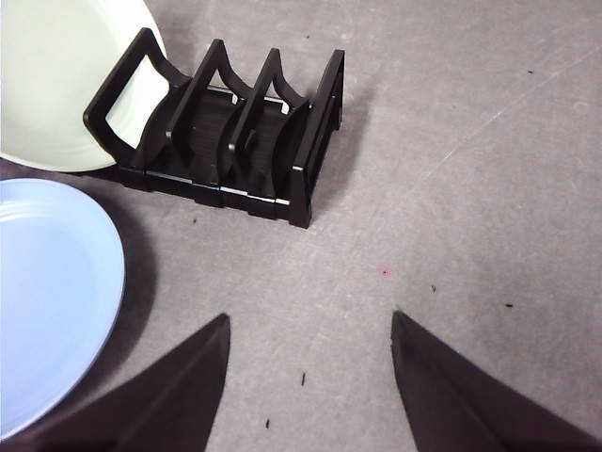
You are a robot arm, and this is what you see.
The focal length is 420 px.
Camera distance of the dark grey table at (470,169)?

14.3 inches

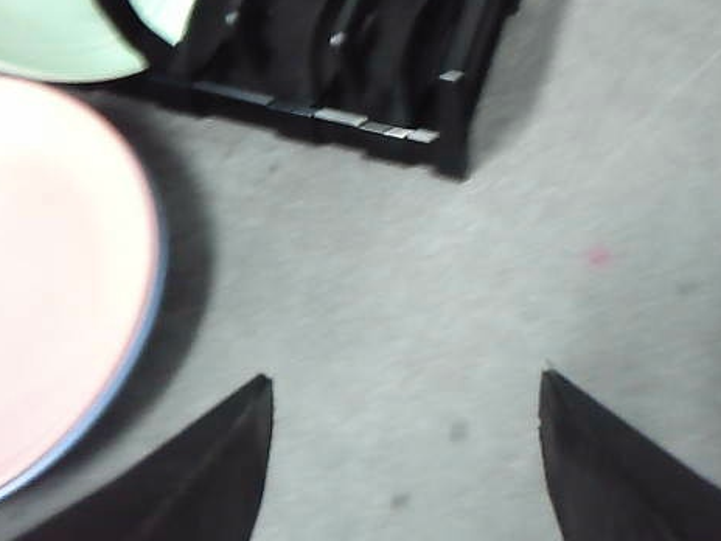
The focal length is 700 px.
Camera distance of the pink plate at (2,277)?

13.2 inches

